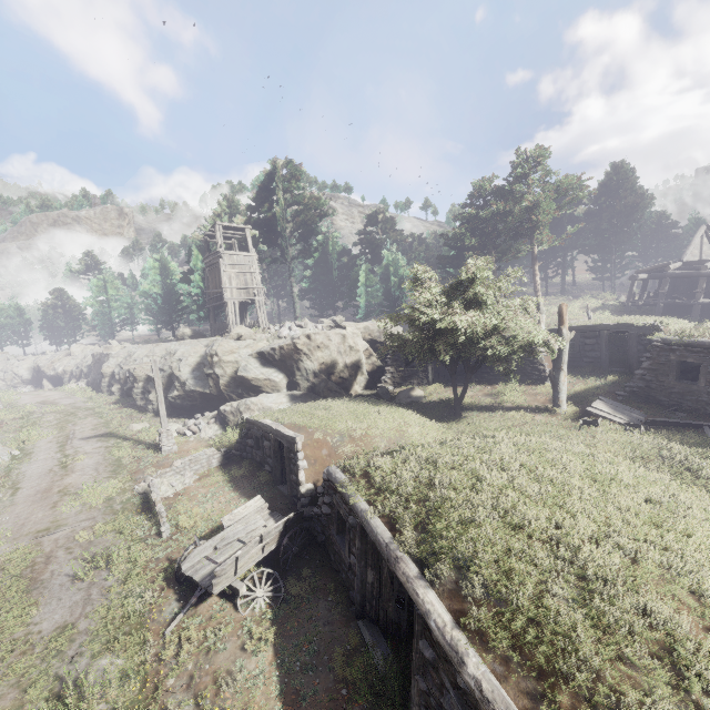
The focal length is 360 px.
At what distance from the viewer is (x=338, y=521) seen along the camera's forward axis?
983cm

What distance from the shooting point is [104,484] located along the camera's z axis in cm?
1503

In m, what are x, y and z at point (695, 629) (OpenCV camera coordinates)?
(4.33, 3.49, 4.52)

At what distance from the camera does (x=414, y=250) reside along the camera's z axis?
4000 cm

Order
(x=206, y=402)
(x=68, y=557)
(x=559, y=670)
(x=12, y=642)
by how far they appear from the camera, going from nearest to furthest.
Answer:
(x=559, y=670) < (x=12, y=642) < (x=68, y=557) < (x=206, y=402)

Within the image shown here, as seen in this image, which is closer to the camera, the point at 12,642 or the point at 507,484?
the point at 507,484

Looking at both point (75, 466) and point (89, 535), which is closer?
point (89, 535)

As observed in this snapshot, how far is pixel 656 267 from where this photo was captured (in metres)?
29.5

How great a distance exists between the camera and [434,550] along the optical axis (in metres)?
6.36

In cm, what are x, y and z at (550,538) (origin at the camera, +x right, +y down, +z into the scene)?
(336, 315, 610)

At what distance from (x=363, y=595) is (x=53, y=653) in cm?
697

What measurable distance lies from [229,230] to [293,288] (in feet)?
26.2

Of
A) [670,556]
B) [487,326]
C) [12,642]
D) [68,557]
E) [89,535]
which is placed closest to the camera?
[670,556]

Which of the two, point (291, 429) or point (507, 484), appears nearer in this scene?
point (507, 484)

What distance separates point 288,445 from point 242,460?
529cm

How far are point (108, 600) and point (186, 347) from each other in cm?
1863

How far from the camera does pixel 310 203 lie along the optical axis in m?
34.3

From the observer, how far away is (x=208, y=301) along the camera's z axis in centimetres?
3012

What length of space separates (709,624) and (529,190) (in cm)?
3072

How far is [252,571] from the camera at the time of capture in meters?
9.99

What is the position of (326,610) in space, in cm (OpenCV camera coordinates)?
(-70, 633, 879)

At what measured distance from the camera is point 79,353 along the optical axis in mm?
48625

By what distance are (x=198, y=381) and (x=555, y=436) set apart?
20052 mm
